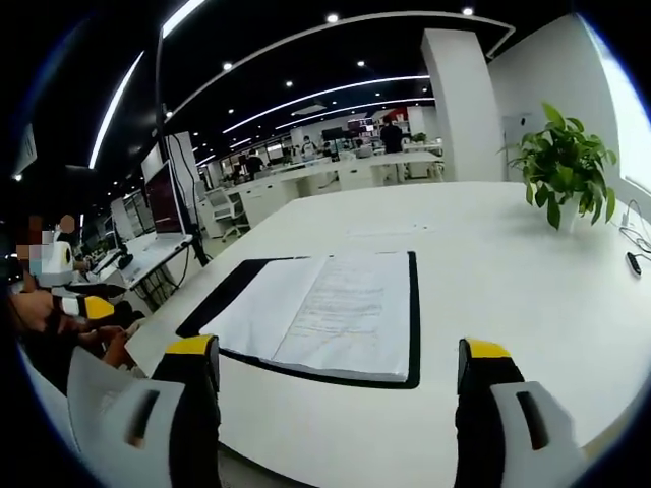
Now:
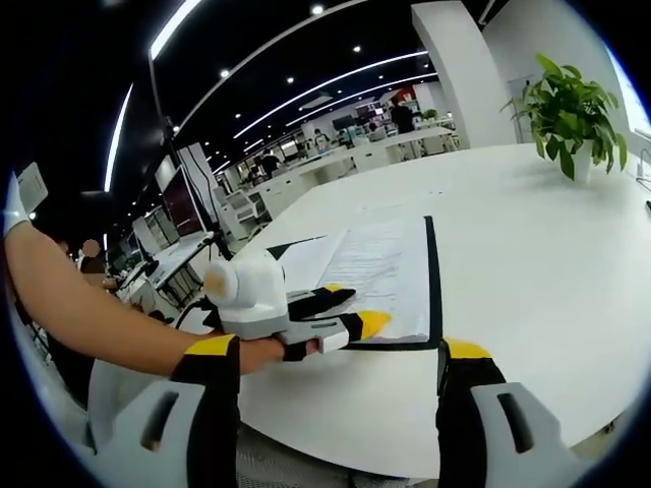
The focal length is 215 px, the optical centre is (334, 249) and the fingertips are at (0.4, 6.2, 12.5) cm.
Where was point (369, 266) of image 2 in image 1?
[351, 299]
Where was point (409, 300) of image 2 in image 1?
[389, 338]
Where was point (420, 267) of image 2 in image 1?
[401, 306]
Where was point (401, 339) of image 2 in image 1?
[380, 376]
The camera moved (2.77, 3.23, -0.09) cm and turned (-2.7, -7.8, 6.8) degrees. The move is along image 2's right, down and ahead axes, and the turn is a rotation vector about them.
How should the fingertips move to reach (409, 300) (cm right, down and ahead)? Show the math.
Same point in image 1: (389, 338)
Lens distortion: too large to triangulate
Estimated depth ≈ 25.5 cm
Right of the camera ≈ 9.5 cm
Down from the camera ≈ 6.4 cm
Offset = (right, down, depth) − fingertips = (9.5, 6.4, 25.5) − (0.4, 6.2, 12.5) = (9.1, 0.2, 13.0) cm
If I closed now, would that point be between the fingertips? no
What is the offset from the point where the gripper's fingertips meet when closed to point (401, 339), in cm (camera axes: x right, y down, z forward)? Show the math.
Same point in image 1: (380, 376)
Lens distortion: too large to triangulate
Estimated depth ≈ 21.7 cm
Right of the camera ≈ 7.5 cm
Down from the camera ≈ 10.0 cm
Offset = (right, down, depth) − fingertips = (7.5, 10.0, 21.7) − (0.4, 6.2, 12.5) = (7.1, 3.8, 9.2) cm
If I closed now, would that point be between the fingertips? no
